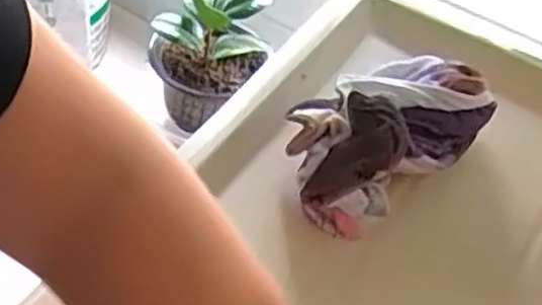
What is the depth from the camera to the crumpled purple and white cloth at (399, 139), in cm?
51.8
